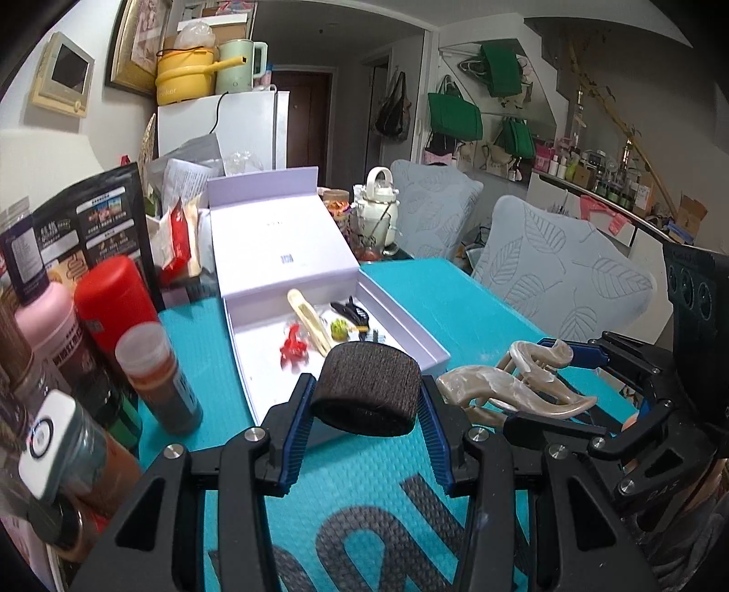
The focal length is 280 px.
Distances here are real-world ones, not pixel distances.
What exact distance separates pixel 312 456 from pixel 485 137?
2598mm

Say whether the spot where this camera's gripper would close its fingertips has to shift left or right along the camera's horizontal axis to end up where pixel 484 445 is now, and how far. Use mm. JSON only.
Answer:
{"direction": "right", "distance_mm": 36}

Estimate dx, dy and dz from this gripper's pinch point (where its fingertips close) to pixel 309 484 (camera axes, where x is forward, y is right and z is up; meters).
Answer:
(0.093, -0.051, -0.132)

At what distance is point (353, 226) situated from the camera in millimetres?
577

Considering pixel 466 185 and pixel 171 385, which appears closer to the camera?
pixel 171 385

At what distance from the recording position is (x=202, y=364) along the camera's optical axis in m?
0.324

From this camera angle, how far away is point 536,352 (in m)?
0.134

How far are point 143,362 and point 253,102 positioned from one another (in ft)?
3.283

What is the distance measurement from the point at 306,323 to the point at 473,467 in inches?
12.47

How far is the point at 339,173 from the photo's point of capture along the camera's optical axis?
3.456m

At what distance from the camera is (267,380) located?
1.051 ft

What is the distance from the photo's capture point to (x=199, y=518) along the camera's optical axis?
0.174 ft

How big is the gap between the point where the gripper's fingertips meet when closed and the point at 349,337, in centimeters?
26.8

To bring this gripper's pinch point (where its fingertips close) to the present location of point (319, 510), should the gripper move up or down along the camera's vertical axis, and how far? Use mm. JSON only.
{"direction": "down", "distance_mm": 148}

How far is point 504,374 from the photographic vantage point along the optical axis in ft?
0.382

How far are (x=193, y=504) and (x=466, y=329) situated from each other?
43.9 cm

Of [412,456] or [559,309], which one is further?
[559,309]

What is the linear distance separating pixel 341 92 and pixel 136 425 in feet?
13.135

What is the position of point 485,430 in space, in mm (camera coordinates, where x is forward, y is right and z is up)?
(77, 39, -39)

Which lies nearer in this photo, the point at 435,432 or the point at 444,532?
the point at 435,432

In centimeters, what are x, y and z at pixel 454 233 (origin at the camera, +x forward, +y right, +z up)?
(78.7, 27.5, 22.3)

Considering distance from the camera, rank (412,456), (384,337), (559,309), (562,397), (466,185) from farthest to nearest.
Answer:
1. (466,185)
2. (559,309)
3. (384,337)
4. (412,456)
5. (562,397)

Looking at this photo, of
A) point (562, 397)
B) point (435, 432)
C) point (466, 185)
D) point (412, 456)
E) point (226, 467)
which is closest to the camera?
point (226, 467)

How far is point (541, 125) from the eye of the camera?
156.6 centimetres

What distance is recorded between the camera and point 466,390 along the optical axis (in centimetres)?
11.1

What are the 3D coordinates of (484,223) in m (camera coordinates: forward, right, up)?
(1.987, 0.952, 0.664)

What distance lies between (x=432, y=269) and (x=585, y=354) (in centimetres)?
43.9
